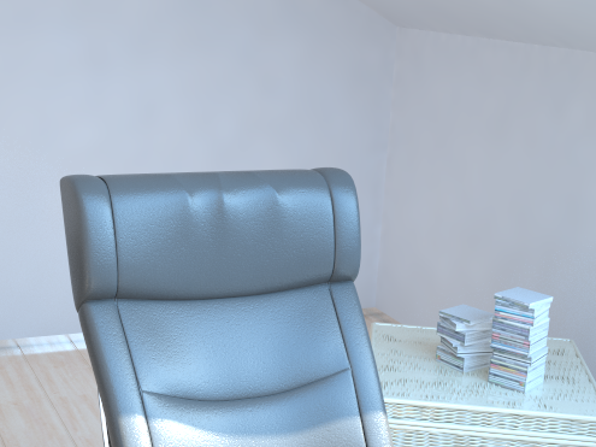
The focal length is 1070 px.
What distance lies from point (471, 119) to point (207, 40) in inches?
49.6

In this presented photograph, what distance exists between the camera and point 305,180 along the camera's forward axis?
8.85 ft

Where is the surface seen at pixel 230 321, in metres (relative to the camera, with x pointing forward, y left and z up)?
(2.59, 0.16, -0.24)

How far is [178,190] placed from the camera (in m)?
2.54

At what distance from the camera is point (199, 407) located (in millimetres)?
2447

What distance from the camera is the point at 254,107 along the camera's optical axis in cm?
514

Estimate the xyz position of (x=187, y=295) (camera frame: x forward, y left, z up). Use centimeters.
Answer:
(256, 27, -17)

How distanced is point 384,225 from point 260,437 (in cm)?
317

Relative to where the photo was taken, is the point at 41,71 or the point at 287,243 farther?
the point at 41,71

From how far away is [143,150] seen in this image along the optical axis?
495 centimetres

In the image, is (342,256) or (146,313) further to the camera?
(342,256)

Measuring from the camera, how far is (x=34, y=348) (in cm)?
489

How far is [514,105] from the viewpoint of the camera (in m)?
4.53

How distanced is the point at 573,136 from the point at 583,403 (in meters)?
1.29

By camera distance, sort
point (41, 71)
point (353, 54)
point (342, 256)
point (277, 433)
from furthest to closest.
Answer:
point (353, 54) → point (41, 71) → point (342, 256) → point (277, 433)

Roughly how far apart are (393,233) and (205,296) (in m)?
2.99

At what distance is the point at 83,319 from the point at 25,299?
2.54 metres

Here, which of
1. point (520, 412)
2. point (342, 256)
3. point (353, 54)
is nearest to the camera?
point (342, 256)

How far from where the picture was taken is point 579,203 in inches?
165

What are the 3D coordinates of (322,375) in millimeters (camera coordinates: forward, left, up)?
(2588, -58, -369)

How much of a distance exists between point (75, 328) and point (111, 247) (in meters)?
2.68

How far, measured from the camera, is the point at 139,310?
2499mm

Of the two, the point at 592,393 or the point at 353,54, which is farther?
the point at 353,54
